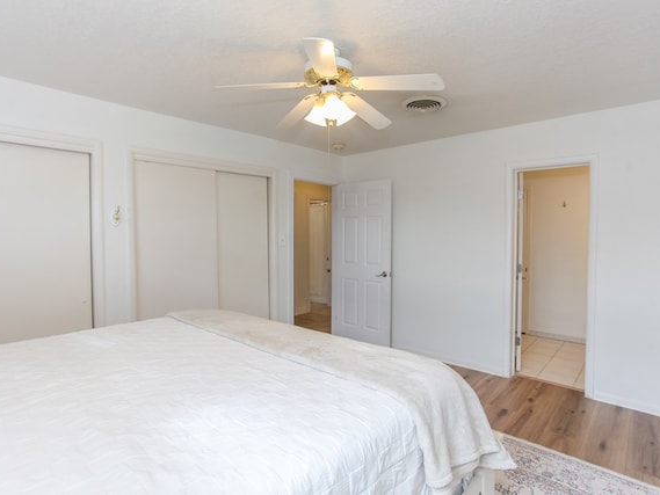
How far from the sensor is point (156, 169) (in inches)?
121

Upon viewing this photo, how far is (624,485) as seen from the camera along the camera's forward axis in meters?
2.05

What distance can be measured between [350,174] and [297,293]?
233 centimetres

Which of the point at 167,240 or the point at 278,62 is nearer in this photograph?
the point at 278,62

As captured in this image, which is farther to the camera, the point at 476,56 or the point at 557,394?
the point at 557,394

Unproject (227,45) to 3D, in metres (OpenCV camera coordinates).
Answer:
(-0.52, -1.02, 1.94)

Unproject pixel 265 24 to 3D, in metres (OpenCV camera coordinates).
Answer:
(-0.30, -1.01, 1.74)

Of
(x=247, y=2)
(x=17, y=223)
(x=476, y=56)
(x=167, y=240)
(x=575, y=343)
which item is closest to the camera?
(x=247, y=2)

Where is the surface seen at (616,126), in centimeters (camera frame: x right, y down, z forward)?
(216, -91, 294)

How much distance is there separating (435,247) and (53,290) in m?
3.29

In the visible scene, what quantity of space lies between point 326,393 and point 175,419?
48 cm

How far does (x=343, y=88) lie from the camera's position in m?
2.41

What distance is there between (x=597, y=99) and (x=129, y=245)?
357cm

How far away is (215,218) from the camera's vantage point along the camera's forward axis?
349cm

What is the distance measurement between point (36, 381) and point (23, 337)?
1472mm

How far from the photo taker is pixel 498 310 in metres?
3.57

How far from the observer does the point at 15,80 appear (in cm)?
235

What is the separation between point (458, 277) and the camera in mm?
3806

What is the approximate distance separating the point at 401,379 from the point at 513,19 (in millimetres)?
1616

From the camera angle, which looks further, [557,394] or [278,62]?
[557,394]

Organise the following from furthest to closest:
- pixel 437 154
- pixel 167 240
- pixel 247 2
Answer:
pixel 437 154 > pixel 167 240 > pixel 247 2

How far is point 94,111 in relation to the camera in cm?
269

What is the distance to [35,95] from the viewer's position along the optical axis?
2.43 m
